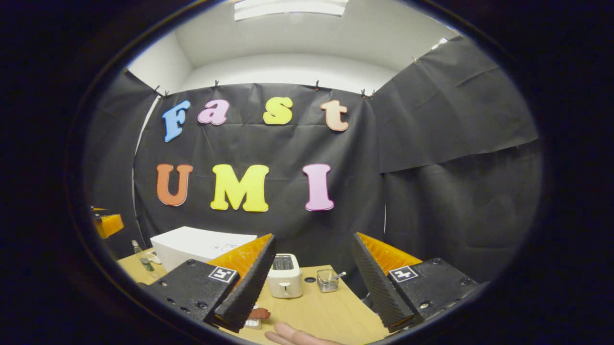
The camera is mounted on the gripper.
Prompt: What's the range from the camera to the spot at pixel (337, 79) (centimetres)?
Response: The spot at pixel (337, 79) sits about 123.7 cm away.

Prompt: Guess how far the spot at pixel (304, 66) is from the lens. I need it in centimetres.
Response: Roughly 119.4 cm from the viewpoint.

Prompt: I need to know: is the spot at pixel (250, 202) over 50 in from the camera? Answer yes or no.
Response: no

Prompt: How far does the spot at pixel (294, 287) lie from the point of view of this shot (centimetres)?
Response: About 41.0 cm.

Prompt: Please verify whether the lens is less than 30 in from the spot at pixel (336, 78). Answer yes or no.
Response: no

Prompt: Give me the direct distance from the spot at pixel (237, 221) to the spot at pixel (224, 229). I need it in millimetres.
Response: Close to 112 mm.

